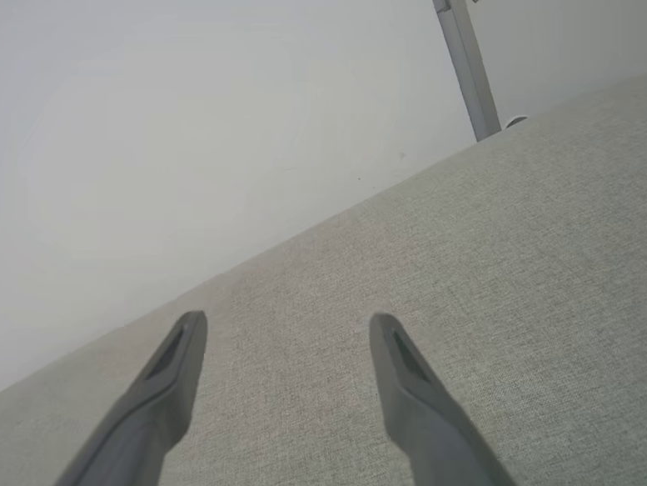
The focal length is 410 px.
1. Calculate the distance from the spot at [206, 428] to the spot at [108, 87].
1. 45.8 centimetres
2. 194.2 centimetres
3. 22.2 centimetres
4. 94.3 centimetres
1
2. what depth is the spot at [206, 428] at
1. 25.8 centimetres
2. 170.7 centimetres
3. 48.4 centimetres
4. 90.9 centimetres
1
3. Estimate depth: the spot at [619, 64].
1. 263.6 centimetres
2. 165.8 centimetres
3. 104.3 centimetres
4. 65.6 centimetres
4
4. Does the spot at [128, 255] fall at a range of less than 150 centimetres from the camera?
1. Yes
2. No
1
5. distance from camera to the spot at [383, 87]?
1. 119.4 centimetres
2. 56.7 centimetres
2
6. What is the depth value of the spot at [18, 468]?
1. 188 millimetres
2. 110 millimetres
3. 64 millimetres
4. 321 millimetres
4
